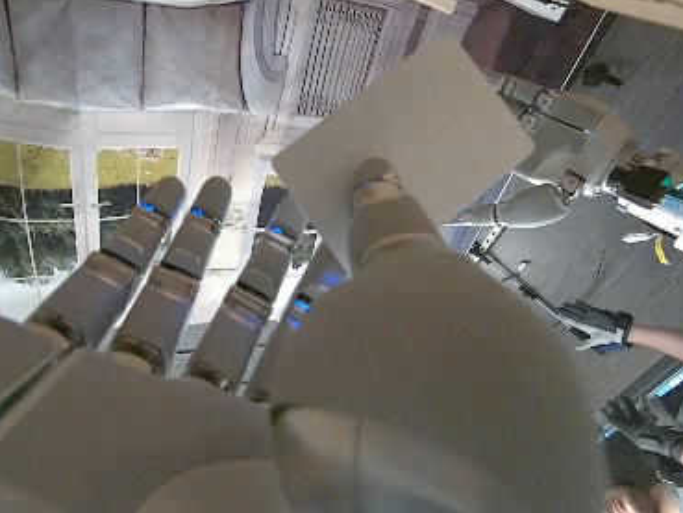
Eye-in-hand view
Comparing the point at (28, 13) and the point at (524, 286), the more distant object is the point at (524, 286).
From the viewpoint of this photo, the point at (6, 78) is 55.6 cm away.
Measured point to point, the point at (6, 78) and the point at (100, 187) are 19.9 cm apart.
Along the camera's viewing axis, the point at (100, 187) is 68.6 cm out.
The 3D distance between the point at (111, 76) and the point at (69, 150) comes to 13.3 cm.
Relative to the camera, the point at (154, 15) sits at a depth of 60.8 cm.
A string stretched from the point at (28, 13) to the point at (154, 15) would measure 17.3 cm.
The point at (69, 150) appears at a camera distance of 62.3 cm.
